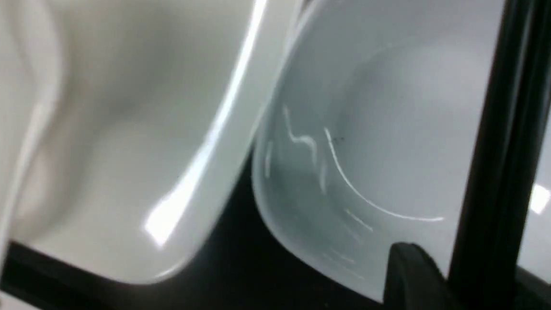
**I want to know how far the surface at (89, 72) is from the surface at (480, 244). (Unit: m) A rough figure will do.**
0.16 m

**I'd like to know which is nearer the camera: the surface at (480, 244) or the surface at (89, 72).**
the surface at (480, 244)

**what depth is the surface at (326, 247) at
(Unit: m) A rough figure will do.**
0.18 m

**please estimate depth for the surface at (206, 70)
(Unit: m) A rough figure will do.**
0.18 m

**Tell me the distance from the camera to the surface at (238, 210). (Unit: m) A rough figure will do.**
0.20 m

